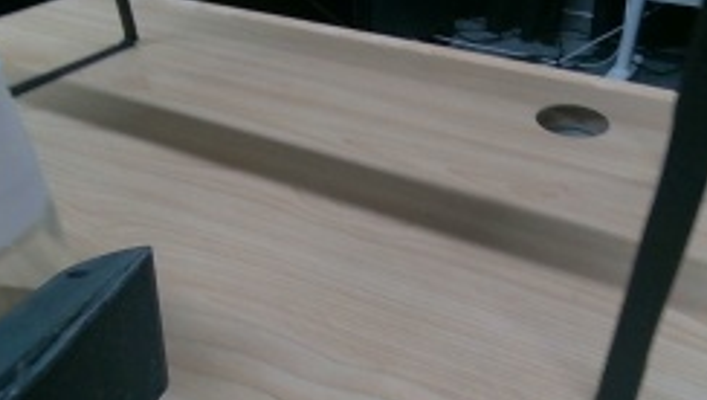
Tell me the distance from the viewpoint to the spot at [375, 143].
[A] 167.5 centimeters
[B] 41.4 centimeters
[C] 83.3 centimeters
[B]
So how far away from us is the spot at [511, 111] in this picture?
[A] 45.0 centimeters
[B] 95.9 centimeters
[A]
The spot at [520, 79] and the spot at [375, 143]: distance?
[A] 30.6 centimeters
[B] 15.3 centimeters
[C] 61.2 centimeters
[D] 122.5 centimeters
[B]
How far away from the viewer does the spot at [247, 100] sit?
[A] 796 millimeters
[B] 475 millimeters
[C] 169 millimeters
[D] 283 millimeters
[B]
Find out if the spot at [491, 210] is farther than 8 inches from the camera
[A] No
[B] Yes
[B]
